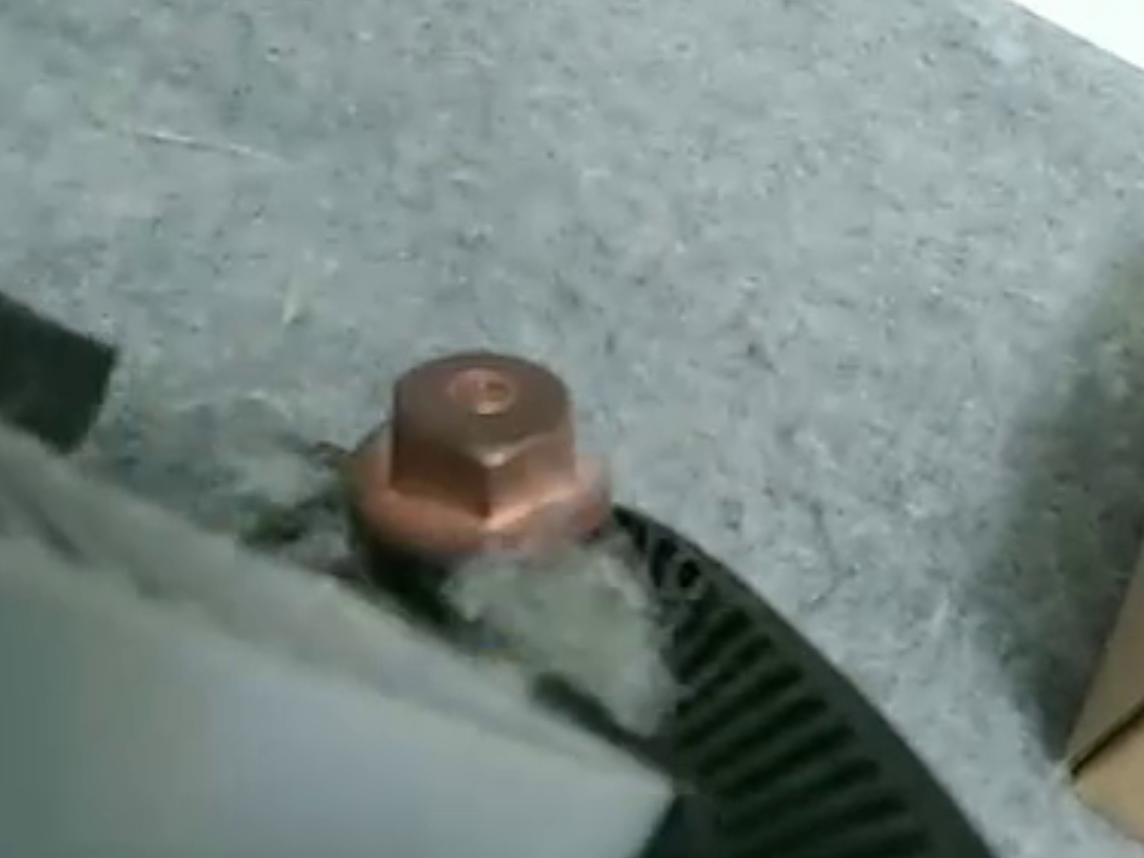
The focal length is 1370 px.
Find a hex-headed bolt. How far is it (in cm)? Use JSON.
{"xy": [476, 470], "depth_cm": 9.8}
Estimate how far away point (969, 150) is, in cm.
38.0
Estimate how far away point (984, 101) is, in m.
0.40
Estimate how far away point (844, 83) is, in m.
0.39
